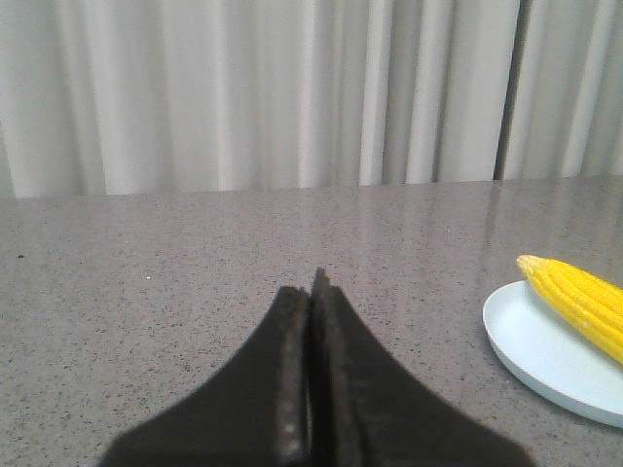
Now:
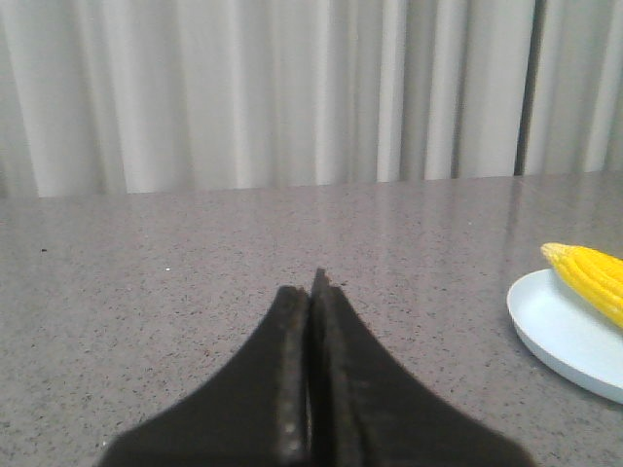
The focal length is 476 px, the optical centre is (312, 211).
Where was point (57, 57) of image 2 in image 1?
[35, 57]
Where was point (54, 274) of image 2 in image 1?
[31, 283]
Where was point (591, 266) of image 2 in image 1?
[563, 280]
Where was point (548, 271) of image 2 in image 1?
[523, 283]
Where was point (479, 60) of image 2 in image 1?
[460, 66]
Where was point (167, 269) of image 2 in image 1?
[148, 278]
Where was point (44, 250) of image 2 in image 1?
[21, 256]
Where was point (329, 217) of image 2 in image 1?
[311, 222]
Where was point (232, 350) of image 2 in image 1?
[212, 365]
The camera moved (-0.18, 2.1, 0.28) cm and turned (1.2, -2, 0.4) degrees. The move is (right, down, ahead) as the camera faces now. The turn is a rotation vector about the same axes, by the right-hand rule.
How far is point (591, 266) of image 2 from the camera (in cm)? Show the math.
In image 1: (563, 280)
Lens distortion: small
Without the rotation = (563, 280) rotated by (-1.2, 2, -0.4) degrees = (586, 290)
Disparity in y = 290 - 266 = 24 px
Pixels from centre = 290 - 211 = 79 px
Depth = (focal length * move down - pixels from centre * move ahead) / disparity = (476 * 2.1 - 79 * 0.28) / 24 = (999.6 - 22.12) / 24 = 977.48 / 24 = 40.7 cm
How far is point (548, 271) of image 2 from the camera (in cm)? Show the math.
In image 1: (523, 283)
Lens distortion: small
Without the rotation = (523, 283) rotated by (-1.2, 2, -0.4) degrees = (545, 293)
Disparity in y = 293 - 271 = 22 px
Pixels from centre = 293 - 211 = 82 px
Depth = (focal length * move down - pixels from centre * move ahead) / disparity = (476 * 2.1 - 82 * 0.28) / 22 = (999.6 - 22.96) / 22 = 976.64 / 22 = 44.4 cm
